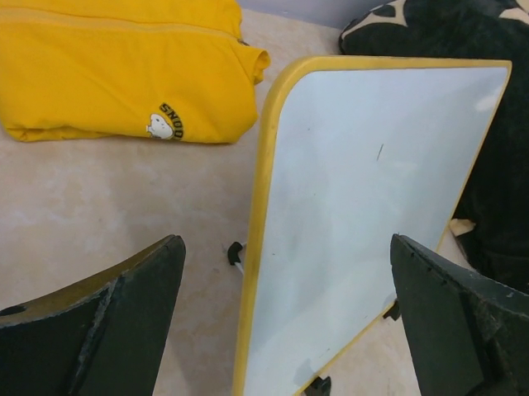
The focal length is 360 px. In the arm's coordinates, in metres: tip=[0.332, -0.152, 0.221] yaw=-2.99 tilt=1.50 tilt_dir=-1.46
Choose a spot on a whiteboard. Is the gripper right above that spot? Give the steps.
Whiteboard: at (376, 121)
Where the gripper would land: (248, 276)
Offset right in the picture ~ 0.049 m
Offset up in the picture ~ 0.085 m
Picture right, in the arm's axes = (cos(yaw), sin(yaw)) = (cos(-2.99), sin(-2.99)) = (-0.989, -0.151)
Picture up, in the arm's axes = (-sin(yaw), cos(yaw)) = (0.151, -0.989)
Move = offset right * picture right + offset up * picture up = 0.049 * (-0.989, -0.151) + 0.085 * (0.151, -0.989) = (-0.036, -0.091) m
Goal = tip + move = (0.332, -0.152) + (-0.036, -0.091) = (0.296, -0.243) m
Length of the move = sqrt((-0.036)**2 + (-0.091)**2) = 0.098 m
Lined up (within 0.02 m)? 0.098 >= 0.02, so no
